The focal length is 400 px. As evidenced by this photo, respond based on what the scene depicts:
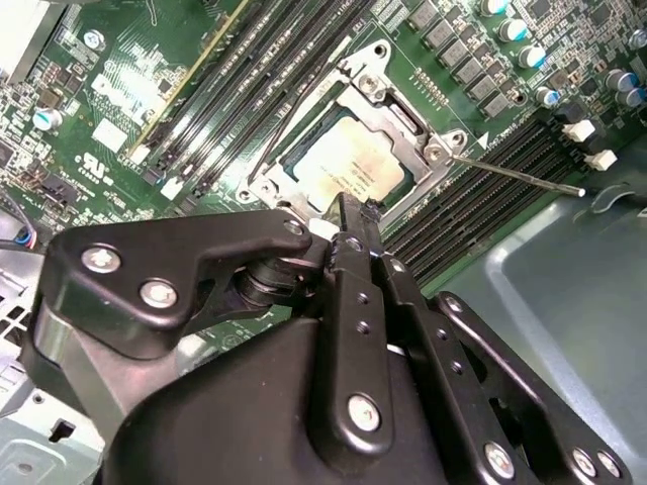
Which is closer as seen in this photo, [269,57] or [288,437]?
[288,437]

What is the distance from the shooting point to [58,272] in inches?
2.54

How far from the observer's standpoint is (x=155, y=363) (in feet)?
0.224

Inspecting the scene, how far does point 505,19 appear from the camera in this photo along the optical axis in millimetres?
168

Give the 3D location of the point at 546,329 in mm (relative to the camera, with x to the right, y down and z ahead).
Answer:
(97, 39, 171)

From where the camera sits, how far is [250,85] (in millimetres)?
179

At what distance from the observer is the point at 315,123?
0.186 metres

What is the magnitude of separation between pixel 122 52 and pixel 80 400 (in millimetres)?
160

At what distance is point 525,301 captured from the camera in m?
0.190

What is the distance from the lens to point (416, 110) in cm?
18.1

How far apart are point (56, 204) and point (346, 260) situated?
17.7 cm

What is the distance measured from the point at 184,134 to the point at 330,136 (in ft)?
0.224

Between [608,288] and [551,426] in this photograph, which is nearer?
[551,426]

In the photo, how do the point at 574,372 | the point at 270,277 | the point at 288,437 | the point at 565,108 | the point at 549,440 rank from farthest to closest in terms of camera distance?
the point at 565,108, the point at 574,372, the point at 270,277, the point at 549,440, the point at 288,437

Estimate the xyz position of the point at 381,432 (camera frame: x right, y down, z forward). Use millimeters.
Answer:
(9, 30, 61)

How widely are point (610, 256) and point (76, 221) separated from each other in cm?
26.2

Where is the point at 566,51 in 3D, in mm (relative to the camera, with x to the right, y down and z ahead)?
(108, -84, 175)

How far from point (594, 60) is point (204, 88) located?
6.88 inches

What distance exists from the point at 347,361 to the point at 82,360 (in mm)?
44

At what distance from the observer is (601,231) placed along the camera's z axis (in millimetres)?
184

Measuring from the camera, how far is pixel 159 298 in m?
0.068

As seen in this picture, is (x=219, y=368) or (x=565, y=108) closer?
(x=219, y=368)

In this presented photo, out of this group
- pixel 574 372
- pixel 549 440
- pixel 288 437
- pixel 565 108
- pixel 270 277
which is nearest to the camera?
pixel 288 437
